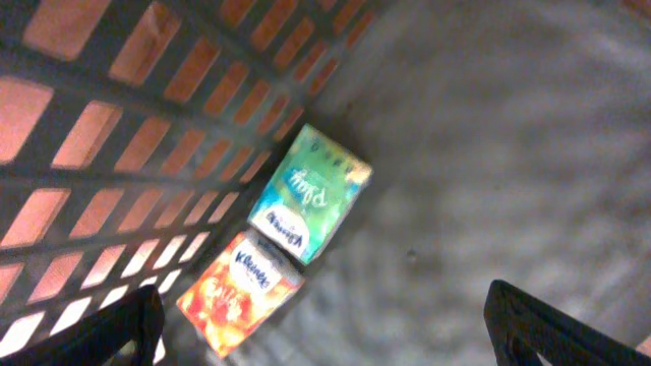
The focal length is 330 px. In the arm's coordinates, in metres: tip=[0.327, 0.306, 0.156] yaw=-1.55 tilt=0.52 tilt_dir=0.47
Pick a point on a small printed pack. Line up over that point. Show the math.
Small printed pack: at (249, 281)
Spot straight below the gripper: (372, 234)
Error right in the picture ≈ -0.077 m
Error up in the picture ≈ -0.030 m
Picture right, in the arm's axes = (cos(yaw), sin(yaw)) = (cos(-1.55), sin(-1.55)) = (0.021, -1.000)
Picture up, in the arm's axes = (-sin(yaw), cos(yaw)) = (1.000, 0.021)
Move = error right × picture right + error up × picture up = -0.077 × (0.021, -1.000) + (-0.030) × (1.000, 0.021) = (-0.032, 0.076) m
Target = tip + move = (0.327, 0.306) + (-0.032, 0.076) = (0.295, 0.382) m
Length of the move = √((-0.032)² + 0.076²) = 0.082 m
Lined up before the move (within 0.02 m)? 0.082 ≥ 0.02, so no
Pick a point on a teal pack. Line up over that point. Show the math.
Teal pack: at (319, 179)
Spot straight below the gripper: (372, 234)
Error right in the picture ≈ -0.028 m
Error up in the picture ≈ 0.037 m
Picture right, in the arm's axes = (cos(yaw), sin(yaw)) = (cos(-1.55), sin(-1.55)) = (0.021, -1.000)
Picture up, in the arm's axes = (-sin(yaw), cos(yaw)) = (1.000, 0.021)
Move = error right × picture right + error up × picture up = -0.028 × (0.021, -1.000) + 0.037 × (1.000, 0.021) = (0.036, 0.029) m
Target = tip + move = (0.327, 0.306) + (0.036, 0.029) = (0.363, 0.335) m
Length of the move = √(0.036² + 0.029²) = 0.046 m
Lined up before the move (within 0.02 m)? 0.046 ≥ 0.02, so no
